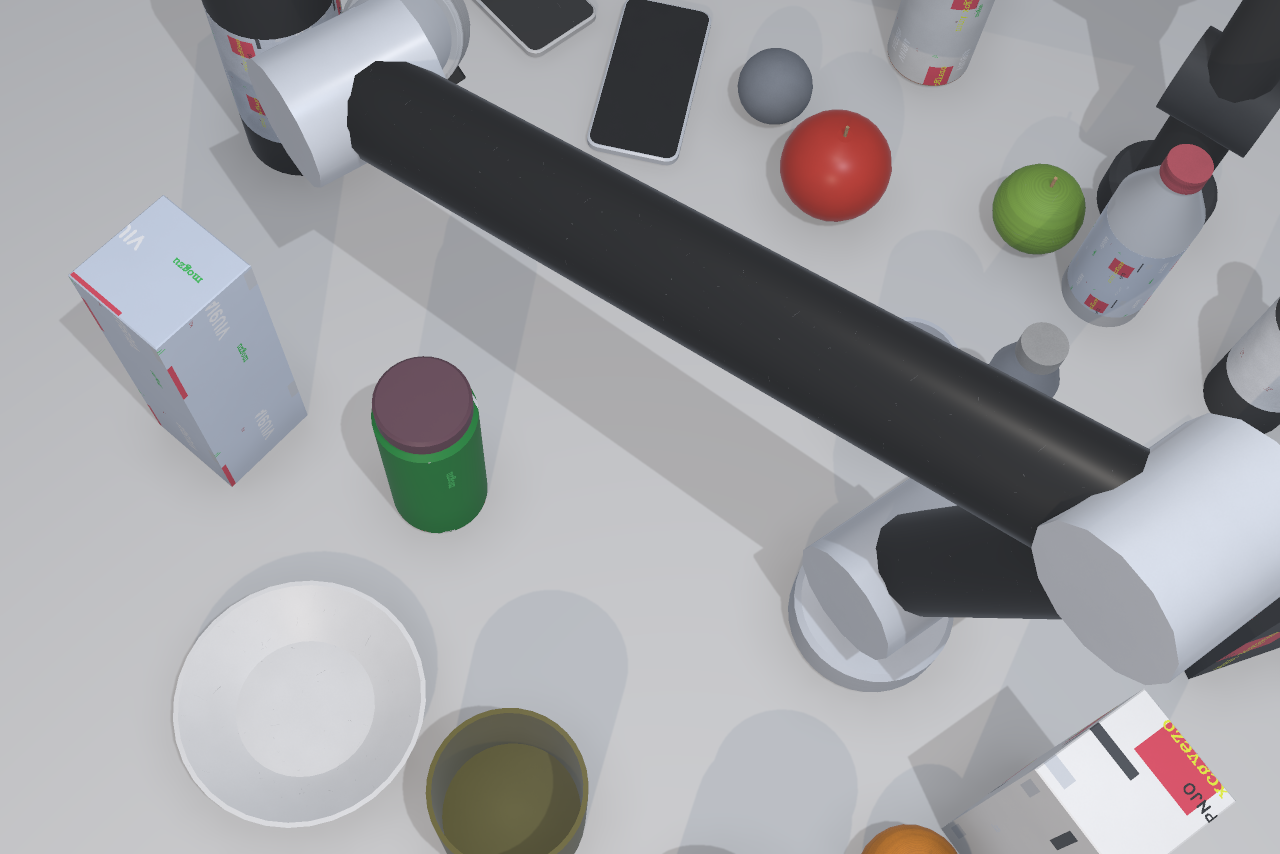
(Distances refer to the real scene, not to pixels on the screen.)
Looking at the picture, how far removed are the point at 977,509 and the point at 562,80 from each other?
0.621 m

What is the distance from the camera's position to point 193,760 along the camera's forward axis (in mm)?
875

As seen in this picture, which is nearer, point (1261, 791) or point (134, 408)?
point (1261, 791)

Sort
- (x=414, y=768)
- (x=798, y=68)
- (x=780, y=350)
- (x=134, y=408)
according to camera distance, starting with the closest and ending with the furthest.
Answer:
1. (x=780, y=350)
2. (x=414, y=768)
3. (x=134, y=408)
4. (x=798, y=68)

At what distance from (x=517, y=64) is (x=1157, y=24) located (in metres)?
0.521

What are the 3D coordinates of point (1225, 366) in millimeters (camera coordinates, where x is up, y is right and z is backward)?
(42, 407, -1005)

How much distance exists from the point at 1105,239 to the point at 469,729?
536 millimetres

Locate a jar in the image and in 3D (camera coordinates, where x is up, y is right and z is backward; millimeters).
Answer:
(430, 443), at (-10, -121, -834)

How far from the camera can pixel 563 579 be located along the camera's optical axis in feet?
3.141

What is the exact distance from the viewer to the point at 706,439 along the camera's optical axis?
3.295ft

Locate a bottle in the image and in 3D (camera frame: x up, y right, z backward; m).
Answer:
[1138, 238], at (0.125, 0.330, -0.956)

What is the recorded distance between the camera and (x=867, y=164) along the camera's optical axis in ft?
3.355

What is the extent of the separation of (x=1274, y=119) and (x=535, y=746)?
0.758 m

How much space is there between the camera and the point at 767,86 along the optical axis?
1069mm

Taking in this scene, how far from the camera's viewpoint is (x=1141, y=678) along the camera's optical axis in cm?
59.1

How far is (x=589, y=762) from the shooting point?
90.9cm

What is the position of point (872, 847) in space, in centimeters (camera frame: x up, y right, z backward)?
(-24.9, 13.8, -85.6)

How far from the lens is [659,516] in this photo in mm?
979

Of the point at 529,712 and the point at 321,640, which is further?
the point at 321,640
